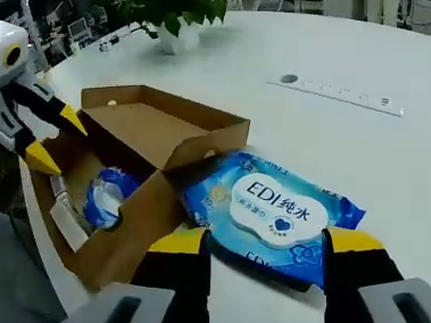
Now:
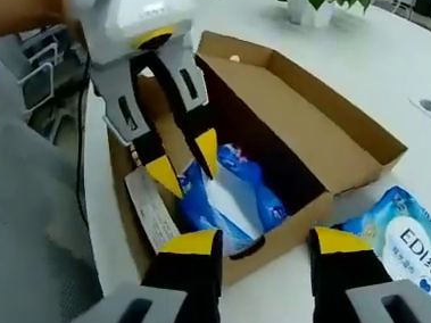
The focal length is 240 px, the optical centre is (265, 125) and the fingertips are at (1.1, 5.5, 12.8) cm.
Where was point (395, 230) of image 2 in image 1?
[241, 186]
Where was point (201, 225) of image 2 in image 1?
[97, 223]
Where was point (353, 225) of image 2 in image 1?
[198, 192]
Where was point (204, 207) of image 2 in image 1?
[95, 211]
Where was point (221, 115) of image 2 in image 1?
[103, 147]
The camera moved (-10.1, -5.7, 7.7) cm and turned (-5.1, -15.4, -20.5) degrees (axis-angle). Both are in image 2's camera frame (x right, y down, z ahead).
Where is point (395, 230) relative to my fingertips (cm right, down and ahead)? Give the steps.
In image 1: (241, 186)
Lens distortion: too large to triangulate
Estimated depth ≈ 19.3 cm
Right of the camera ≈ 12.7 cm
Down from the camera ≈ 10.3 cm
Offset = (right, down, depth) - fingertips = (12.7, 10.3, 19.3) - (1.1, 5.5, 12.8) = (11.6, 4.8, 6.5) cm
Between the fingers? no
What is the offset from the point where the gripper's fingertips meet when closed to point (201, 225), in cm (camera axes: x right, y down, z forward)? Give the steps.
In image 1: (97, 223)
Lens distortion: large, but it has little effect on this depth
With the camera's turn undone = (97, 223) rotated by (5.1, 15.4, 20.5) degrees = (165, 144)
Parallax in y = 144 - 225 = -81 px
Pixels from centre = 144 - 125 = 19 px
Depth = (focal length × move down - pixels from centre × move ahead) / parallax = (240 × (-5.7) - 19 × 7.7) / (-81) = (-1368 - 146.3) / (-81) = -1514.3 / (-81) = 18.7 cm
Right of the camera ≈ -5.4 cm
Down from the camera ≈ 8.6 cm
Offset = (right, down, depth) - fingertips = (-5.4, 8.6, 18.7) - (1.1, 5.5, 12.8) = (-6.5, 3.1, 5.9) cm
Between the fingers? no
